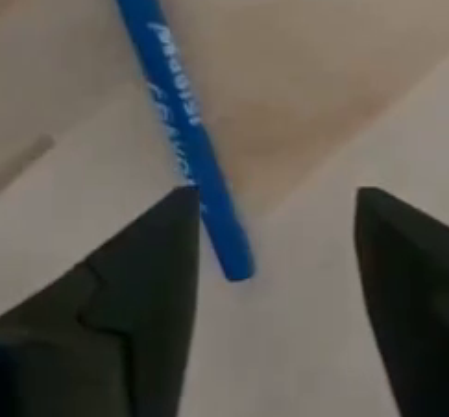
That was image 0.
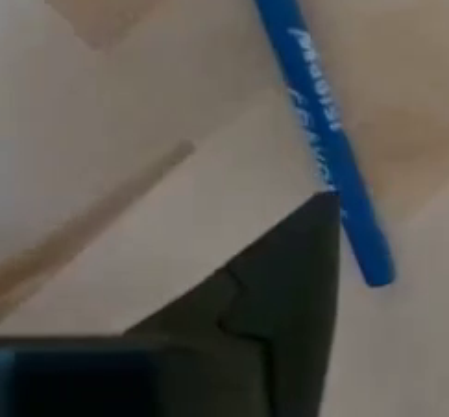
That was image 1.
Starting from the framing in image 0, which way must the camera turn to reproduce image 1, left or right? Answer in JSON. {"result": "left"}
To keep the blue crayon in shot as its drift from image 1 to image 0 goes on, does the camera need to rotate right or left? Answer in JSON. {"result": "left"}
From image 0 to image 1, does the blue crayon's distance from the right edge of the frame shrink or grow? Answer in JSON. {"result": "shrink"}
